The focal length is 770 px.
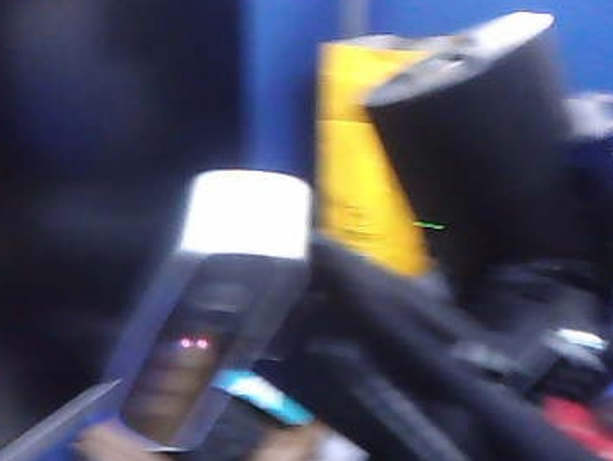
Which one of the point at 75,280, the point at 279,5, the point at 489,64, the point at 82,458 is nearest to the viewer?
the point at 489,64

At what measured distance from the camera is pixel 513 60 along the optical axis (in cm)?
20.3

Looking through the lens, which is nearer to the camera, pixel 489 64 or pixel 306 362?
pixel 306 362

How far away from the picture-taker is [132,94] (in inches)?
16.74

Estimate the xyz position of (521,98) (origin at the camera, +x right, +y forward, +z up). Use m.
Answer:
(0.058, 0.206, 0.035)

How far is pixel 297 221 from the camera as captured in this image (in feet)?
0.517

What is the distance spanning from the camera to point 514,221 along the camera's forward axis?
8.59 inches

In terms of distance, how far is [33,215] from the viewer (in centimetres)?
38.7

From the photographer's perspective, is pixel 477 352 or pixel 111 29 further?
pixel 111 29

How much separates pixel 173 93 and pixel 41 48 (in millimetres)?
99

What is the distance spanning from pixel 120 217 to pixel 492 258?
10.54 inches

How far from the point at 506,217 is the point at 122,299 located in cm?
29.8

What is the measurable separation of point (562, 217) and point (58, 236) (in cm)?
27.4

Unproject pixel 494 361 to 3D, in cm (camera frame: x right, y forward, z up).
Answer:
(4.0, 16.3, -2.8)

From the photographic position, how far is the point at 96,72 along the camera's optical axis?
39.8 cm

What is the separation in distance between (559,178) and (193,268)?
112mm

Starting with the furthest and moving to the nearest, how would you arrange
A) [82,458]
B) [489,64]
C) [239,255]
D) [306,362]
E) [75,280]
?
[82,458], [75,280], [489,64], [306,362], [239,255]

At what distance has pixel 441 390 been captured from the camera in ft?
0.512

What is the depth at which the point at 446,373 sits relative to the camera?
0.156m

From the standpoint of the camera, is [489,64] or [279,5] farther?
[279,5]

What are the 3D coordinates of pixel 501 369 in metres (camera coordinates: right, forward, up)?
(0.041, 0.160, -0.029)

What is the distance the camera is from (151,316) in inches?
6.59

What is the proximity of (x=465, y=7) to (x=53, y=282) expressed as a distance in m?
0.529
